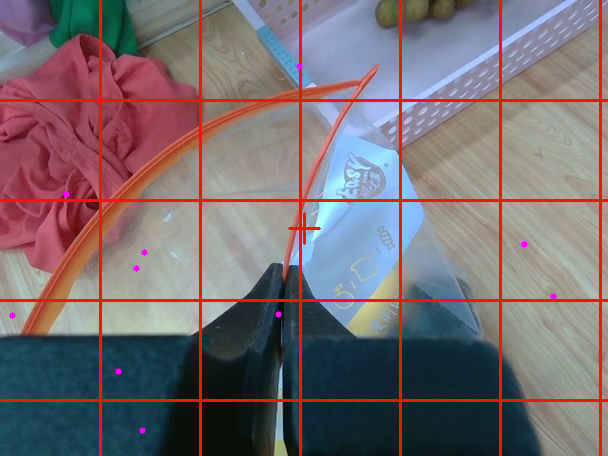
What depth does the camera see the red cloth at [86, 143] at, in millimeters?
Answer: 369 millimetres
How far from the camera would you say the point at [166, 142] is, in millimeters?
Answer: 382 millimetres
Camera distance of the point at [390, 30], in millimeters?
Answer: 395 millimetres
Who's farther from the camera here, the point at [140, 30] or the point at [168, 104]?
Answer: the point at [140, 30]
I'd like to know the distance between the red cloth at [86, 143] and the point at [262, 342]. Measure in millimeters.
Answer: 377 millimetres
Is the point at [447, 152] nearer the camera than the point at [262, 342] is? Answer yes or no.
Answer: no
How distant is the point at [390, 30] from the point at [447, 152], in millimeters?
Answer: 157 millimetres
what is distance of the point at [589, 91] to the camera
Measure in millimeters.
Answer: 335 millimetres
